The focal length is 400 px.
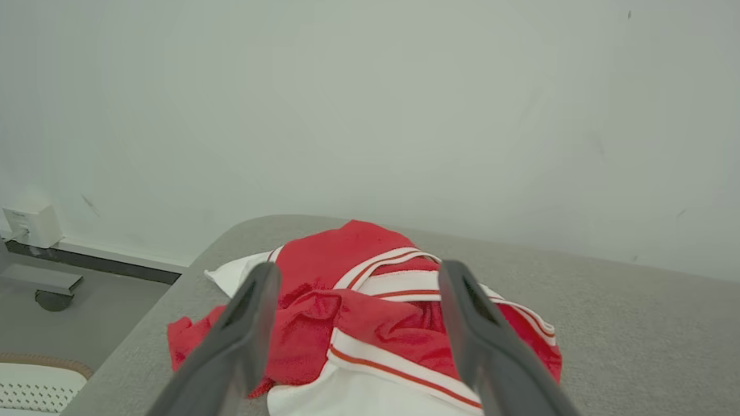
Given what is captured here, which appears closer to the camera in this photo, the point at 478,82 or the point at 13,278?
the point at 478,82

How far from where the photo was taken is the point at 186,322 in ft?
0.889

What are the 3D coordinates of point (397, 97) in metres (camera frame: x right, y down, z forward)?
(0.040, -0.159, 0.590)

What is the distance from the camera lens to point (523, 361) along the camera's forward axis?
2.76 inches

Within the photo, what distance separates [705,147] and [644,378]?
43.8 cm

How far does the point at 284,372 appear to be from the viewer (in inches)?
9.09

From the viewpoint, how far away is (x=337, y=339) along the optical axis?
0.739 feet

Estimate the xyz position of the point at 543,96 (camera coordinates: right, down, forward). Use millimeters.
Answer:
(239, -152, 561)

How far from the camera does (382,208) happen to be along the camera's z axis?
0.665 m

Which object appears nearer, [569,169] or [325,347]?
[325,347]

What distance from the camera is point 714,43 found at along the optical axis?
508 millimetres

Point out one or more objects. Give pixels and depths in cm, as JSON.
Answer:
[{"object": "garment", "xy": [383, 352], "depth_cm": 25.4}]

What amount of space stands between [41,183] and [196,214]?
34.3 cm

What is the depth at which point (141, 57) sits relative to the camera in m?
0.619

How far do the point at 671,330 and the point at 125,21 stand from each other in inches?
31.03

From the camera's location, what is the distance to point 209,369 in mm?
68

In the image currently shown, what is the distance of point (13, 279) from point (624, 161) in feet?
3.697

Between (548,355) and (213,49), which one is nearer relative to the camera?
(548,355)
